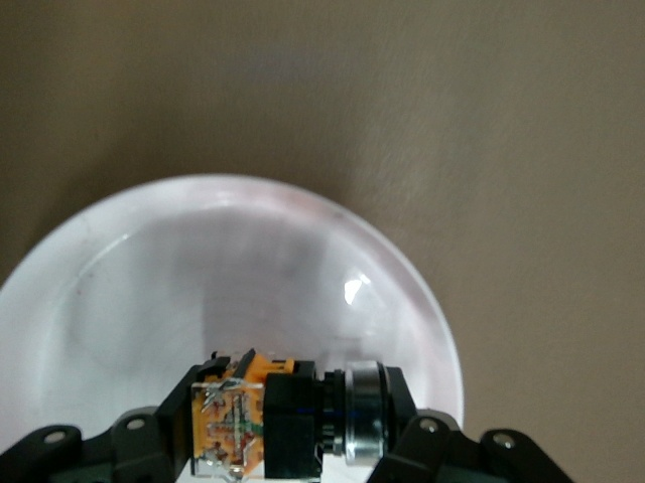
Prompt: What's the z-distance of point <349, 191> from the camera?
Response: 154mm

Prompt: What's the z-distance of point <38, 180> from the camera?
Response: 147mm

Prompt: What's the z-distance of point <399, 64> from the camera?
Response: 149mm

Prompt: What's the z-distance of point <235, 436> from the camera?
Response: 127mm

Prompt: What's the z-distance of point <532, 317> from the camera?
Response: 164mm

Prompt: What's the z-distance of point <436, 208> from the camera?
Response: 157mm

